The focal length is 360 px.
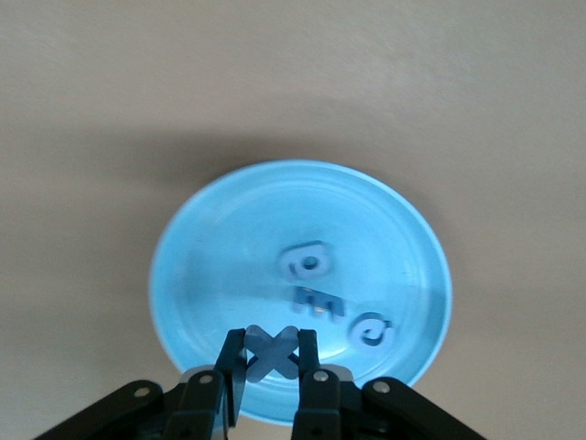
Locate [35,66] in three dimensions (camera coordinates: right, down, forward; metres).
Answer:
(-0.162, -0.097, 0.219)

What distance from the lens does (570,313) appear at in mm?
251

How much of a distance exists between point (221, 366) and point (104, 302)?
0.598 feet

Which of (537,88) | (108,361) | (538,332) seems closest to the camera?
(537,88)

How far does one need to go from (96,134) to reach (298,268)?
0.524 ft

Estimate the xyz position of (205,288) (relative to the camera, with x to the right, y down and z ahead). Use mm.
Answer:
(-64, 48, 253)

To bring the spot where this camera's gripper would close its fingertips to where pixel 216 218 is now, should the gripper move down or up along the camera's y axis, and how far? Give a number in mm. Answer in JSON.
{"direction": "up", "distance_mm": 62}

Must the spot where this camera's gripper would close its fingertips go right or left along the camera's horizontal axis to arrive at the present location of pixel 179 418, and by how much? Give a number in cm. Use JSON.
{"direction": "left", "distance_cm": 1.9}

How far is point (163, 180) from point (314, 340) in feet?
0.501

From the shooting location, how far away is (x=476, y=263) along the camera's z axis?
0.244 m

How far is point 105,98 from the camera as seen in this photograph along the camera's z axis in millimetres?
223

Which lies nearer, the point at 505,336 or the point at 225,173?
the point at 225,173

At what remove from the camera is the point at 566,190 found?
227mm

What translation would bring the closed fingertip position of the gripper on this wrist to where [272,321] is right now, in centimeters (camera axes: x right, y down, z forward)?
(-0.6, 1.4, 9.7)

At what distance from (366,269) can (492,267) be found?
0.087m

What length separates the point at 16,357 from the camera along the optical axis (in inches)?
11.22

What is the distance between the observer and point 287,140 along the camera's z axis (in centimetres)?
22.6

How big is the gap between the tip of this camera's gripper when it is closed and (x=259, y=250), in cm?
9.2

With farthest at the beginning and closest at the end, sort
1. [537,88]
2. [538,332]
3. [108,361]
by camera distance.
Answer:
[108,361] → [538,332] → [537,88]

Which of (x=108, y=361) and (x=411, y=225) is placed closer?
(x=411, y=225)

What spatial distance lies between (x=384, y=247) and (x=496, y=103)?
0.367 ft

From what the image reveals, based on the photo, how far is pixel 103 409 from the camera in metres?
0.101

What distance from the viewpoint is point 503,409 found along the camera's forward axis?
27.8 centimetres

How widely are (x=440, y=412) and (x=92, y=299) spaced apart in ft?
0.845

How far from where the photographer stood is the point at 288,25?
20.7 centimetres

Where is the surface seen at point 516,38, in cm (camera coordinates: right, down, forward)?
(12.8, -10.5, 20.3)
